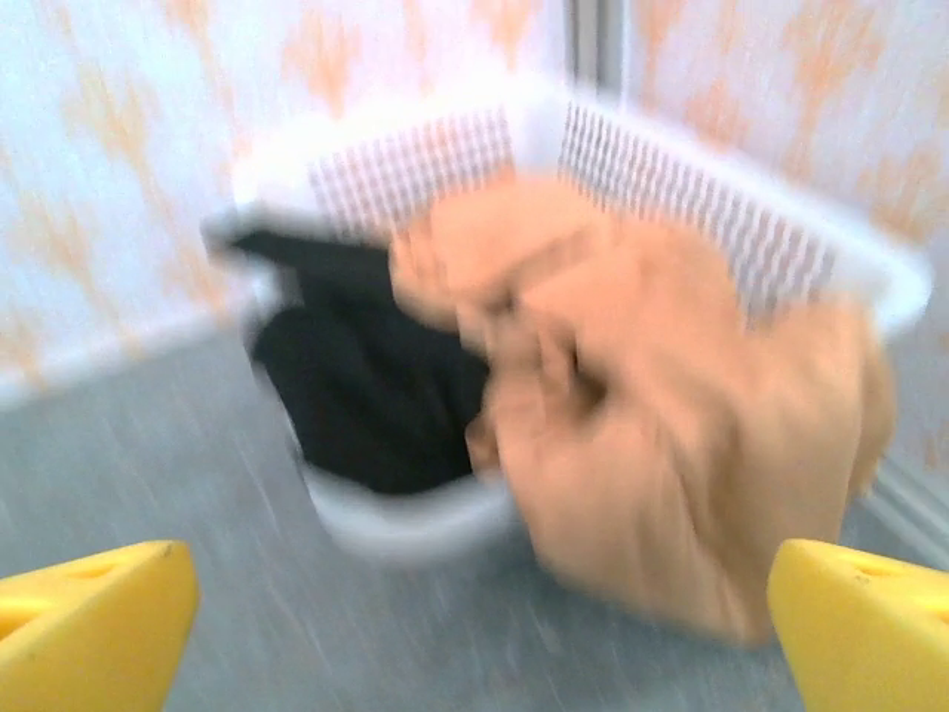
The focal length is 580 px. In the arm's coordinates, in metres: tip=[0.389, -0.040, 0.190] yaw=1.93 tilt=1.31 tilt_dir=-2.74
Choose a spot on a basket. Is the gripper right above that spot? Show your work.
Basket: pixel (430, 160)
Spot straight below the gripper: below the image
Offset right in the image ≈ -0.055 m
Offset up in the image ≈ 0.392 m
Image right, in the arm's axes = (cos(yaw), sin(yaw)) = (cos(1.93), sin(1.93)) = (-0.352, 0.936)
Image up, in the arm's axes = (-sin(yaw), cos(yaw)) = (-0.936, -0.352)
Move = offset right × image right + offset up × image up = -0.055 × (-0.352, 0.936) + 0.392 × (-0.936, -0.352) = (-0.348, -0.189) m
New position = tip + move = (0.389, -0.040) + (-0.348, -0.189) = (0.041, -0.229) m
Length of the move = √((-0.348)² + (-0.189)²) = 0.396 m
Lined up (within 0.02 m)? 0.396 ≥ 0.02, so no
